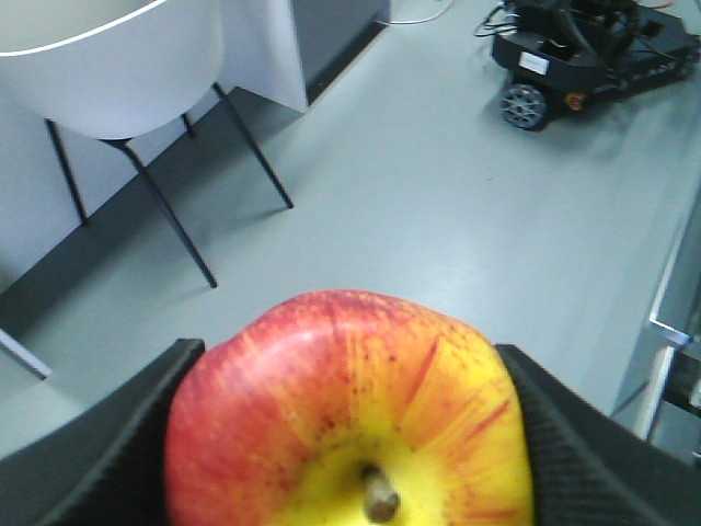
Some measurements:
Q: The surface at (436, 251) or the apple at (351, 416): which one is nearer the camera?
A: The apple at (351, 416)
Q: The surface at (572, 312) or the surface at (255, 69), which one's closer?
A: The surface at (572, 312)
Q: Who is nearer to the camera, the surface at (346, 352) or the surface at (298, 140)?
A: The surface at (346, 352)
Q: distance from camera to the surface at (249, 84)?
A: 2.02 metres
